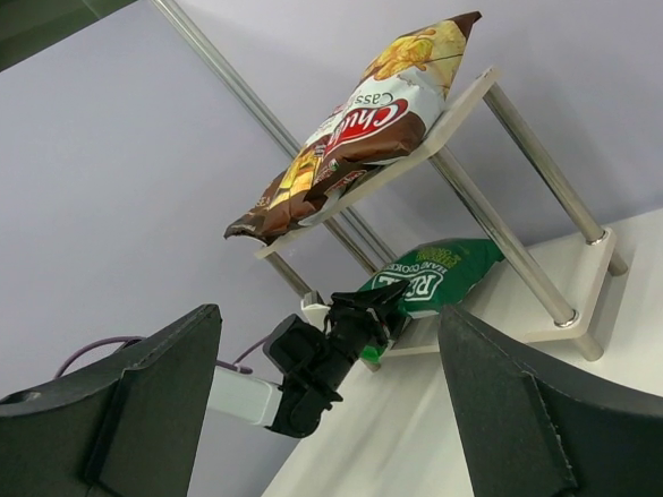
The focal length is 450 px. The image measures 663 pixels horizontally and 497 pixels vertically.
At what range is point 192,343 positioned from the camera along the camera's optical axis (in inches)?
4.78

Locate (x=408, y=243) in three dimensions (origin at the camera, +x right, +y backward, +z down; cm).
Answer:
(19.0, -109.6, -1.1)

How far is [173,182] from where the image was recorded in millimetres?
949

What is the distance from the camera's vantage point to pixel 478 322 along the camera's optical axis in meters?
0.12

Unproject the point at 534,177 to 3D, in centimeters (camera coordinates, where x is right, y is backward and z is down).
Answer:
(35.8, -78.3, -12.6)

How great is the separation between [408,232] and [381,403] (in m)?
0.43

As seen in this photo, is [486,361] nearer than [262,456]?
Yes

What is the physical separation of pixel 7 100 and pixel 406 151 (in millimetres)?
807

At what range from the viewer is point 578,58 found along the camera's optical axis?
625mm

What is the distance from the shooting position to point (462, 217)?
0.94m

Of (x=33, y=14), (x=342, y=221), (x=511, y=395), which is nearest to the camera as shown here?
(x=511, y=395)

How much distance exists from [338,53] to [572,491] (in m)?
0.88

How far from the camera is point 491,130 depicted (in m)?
0.77

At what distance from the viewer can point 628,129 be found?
0.65m

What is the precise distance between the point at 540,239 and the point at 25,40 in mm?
2542

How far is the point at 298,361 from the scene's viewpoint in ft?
1.95

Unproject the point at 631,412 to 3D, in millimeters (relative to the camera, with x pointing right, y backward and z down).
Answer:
(41, -59, 22)

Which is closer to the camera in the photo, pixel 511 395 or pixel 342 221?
pixel 511 395

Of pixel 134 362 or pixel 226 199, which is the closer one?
pixel 134 362

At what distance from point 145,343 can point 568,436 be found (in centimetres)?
9.2

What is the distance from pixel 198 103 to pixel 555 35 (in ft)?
2.41

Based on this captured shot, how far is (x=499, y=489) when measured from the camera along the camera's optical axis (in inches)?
3.77

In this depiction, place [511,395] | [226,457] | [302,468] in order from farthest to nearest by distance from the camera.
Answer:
[226,457]
[302,468]
[511,395]
